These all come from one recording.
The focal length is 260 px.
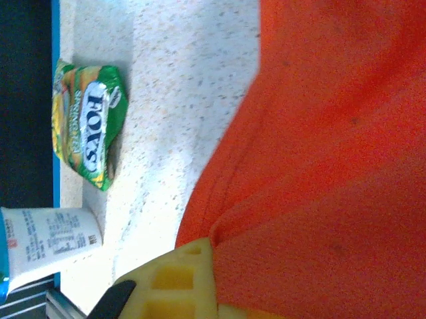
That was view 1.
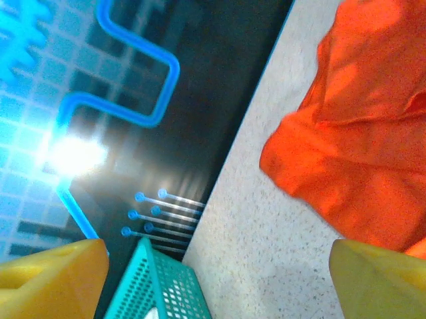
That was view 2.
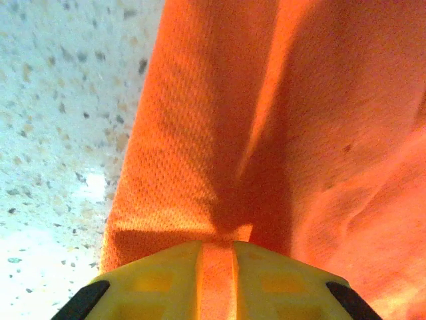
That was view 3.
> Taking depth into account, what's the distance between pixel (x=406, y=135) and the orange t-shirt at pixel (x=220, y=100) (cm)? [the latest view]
The 3D distance between pixel (x=406, y=135) and the orange t-shirt at pixel (x=220, y=100) comes to 6.9 centimeters.
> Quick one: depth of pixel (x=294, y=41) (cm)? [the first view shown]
From the lens, pixel (x=294, y=41) is about 14.4 centimeters away.
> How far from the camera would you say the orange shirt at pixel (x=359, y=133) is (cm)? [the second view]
The orange shirt at pixel (x=359, y=133) has a depth from the camera of 27.4 centimeters.
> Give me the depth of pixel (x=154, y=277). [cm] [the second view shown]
The distance from the camera to pixel (x=154, y=277) is 36.7 centimeters.
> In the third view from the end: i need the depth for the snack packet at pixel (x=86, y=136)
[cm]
The camera is separated from the snack packet at pixel (x=86, y=136) by 28.3 centimeters.
